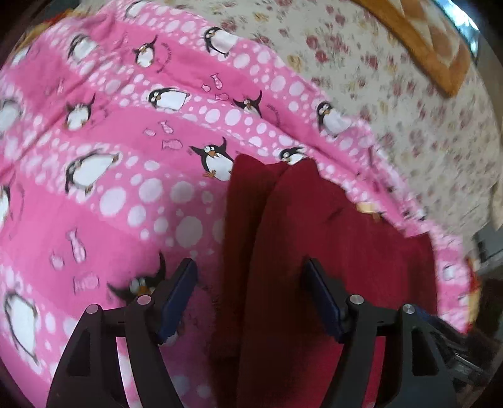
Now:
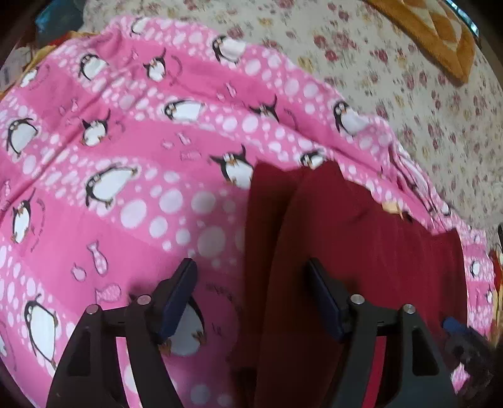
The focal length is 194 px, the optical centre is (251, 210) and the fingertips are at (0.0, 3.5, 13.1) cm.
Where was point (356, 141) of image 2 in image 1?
[336, 141]
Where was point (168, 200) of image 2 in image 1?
[148, 189]
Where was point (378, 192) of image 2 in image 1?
[353, 193]
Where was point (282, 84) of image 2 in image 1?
[269, 80]
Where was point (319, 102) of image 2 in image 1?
[303, 101]
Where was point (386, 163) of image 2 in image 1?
[364, 165]
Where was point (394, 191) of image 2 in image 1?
[370, 192]
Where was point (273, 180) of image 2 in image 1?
[254, 174]
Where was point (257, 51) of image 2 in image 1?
[248, 45]
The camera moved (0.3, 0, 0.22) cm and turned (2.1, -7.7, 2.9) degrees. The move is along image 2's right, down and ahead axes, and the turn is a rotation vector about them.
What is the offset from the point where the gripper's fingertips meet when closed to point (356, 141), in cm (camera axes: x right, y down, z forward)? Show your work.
Match in image 1: (336, 141)
Lens distortion: too large to triangulate
Estimated depth ~ 22.9 cm
Right of the camera ~ 14.5 cm
Down from the camera ~ -9.7 cm
From the fingertips = (right, down, depth) - fingertips = (14.5, -9.7, 22.9) - (0.0, 3.5, 13.1) = (14.5, -13.2, 9.8) cm
Would the fingertips close on that exact spot? no
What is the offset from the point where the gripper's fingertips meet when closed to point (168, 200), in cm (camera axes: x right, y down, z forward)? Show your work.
Match in image 1: (148, 189)
Lens distortion: too large to triangulate
Estimated depth ~ 13.9 cm
Right of the camera ~ -6.4 cm
Down from the camera ~ -0.8 cm
From the fingertips = (right, down, depth) - fingertips = (-6.4, -0.8, 13.9) - (0.0, 3.5, 13.1) = (-6.4, -4.3, 0.8) cm
Would the fingertips close on that exact spot? no
